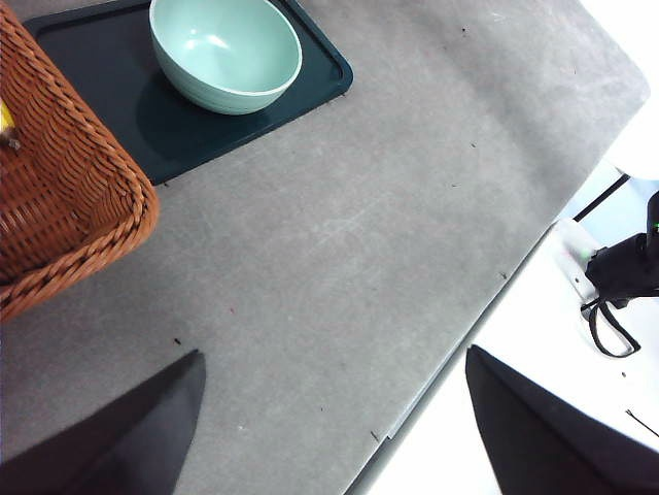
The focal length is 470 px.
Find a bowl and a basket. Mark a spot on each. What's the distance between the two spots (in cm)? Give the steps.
Bowl: at (222, 51), depth ≈ 43.1 cm
Basket: at (61, 206), depth ≈ 31.4 cm
Gap across the image ≈ 17.3 cm
Depth gap = 43.1 - 31.4 = 11.7 cm
Total distance = sqrt(gap across the image^2 + depth gap^2) = sqrt(17.3^2 + 11.7^2) = 20.9 cm
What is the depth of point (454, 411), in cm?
38.9
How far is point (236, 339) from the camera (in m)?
0.337
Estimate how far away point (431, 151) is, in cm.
51.0
